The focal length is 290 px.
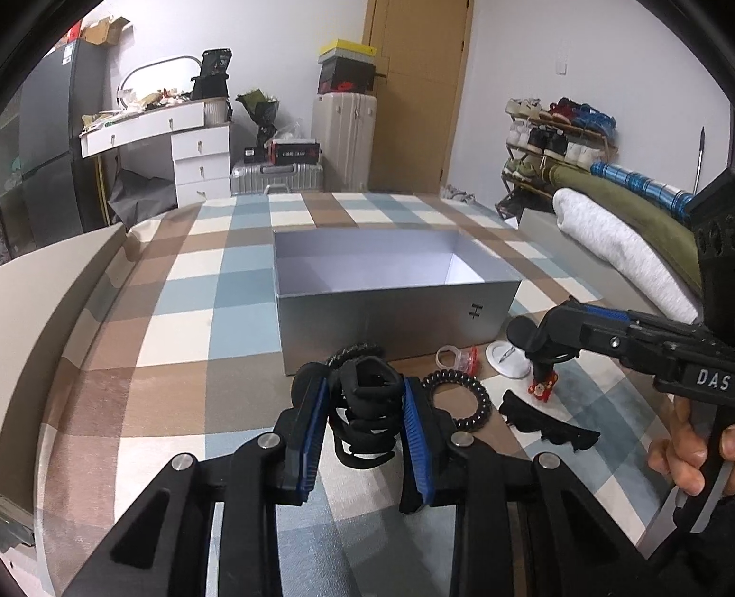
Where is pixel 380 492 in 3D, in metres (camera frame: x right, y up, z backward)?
(0.007, -0.101, -0.128)

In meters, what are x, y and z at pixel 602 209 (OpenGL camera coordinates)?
(0.378, 0.150, -0.341)

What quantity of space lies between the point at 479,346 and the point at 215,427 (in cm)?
20.8

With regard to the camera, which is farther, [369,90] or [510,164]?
[369,90]

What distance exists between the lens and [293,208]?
469mm

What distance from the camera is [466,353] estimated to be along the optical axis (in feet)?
0.655

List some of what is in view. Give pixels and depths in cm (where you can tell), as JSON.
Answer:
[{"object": "plaid bedspread", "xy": [174, 321], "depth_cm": 21.3}, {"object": "open grey box", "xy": [392, 316], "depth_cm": 18.3}, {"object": "black spiral hair tie", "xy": [454, 399]}, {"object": "black coiled cord", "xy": [353, 352]}, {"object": "white round dish", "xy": [507, 357], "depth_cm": 22.4}, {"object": "small red charm", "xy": [543, 388]}]

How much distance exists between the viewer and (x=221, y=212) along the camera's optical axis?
0.436 m

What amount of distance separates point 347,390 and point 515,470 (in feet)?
0.210

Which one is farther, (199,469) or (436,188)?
(436,188)

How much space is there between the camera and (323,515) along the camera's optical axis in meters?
0.114

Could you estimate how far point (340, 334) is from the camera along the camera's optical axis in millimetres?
178

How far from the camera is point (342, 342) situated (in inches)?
7.19

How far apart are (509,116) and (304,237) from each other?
6.931 ft

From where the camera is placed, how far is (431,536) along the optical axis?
0.108 metres

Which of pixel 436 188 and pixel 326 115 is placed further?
pixel 436 188

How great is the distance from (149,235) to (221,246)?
0.483ft

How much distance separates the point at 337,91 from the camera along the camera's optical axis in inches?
54.98
